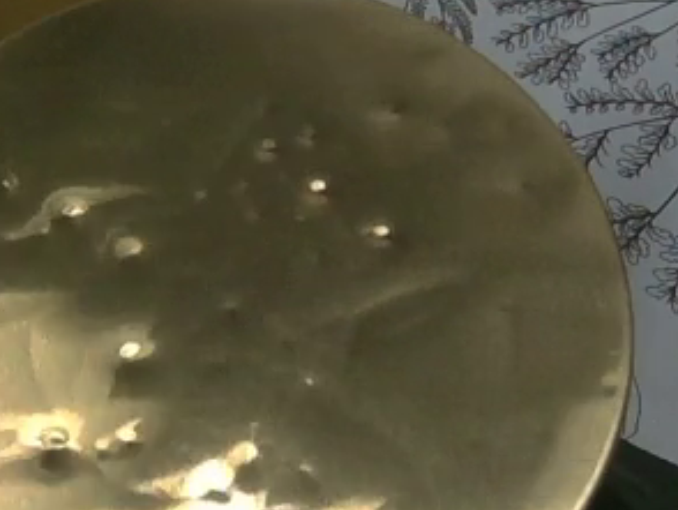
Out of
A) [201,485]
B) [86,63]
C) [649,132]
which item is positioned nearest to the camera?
[201,485]

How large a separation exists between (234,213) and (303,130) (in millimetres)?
12

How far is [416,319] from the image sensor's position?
3.47 inches

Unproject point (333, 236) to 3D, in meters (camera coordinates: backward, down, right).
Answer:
(-0.092, -0.002, -0.001)

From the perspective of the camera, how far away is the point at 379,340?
8.7 cm

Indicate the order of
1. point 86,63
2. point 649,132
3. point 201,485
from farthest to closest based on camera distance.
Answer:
point 649,132 → point 86,63 → point 201,485

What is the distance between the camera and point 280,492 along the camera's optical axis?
80mm

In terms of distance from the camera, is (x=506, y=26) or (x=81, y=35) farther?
(x=506, y=26)

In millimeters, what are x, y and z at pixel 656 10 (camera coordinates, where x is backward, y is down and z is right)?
(-207, -53, 69)

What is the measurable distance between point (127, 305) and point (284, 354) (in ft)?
0.053

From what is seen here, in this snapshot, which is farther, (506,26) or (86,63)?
(506,26)

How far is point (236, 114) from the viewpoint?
9.8 cm

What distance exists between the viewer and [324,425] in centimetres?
8.3

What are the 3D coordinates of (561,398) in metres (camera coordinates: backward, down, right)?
(-0.085, 0.013, 0.020)

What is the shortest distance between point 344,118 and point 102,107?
27mm

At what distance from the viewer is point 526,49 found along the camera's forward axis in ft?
0.650

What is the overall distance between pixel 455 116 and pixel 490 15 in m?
0.112

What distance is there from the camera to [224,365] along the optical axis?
0.085m

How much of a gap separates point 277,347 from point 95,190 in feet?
0.086

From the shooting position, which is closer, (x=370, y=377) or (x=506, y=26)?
(x=370, y=377)

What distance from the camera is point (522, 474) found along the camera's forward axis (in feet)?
0.267

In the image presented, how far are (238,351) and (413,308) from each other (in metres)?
0.017

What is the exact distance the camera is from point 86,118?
0.320 feet
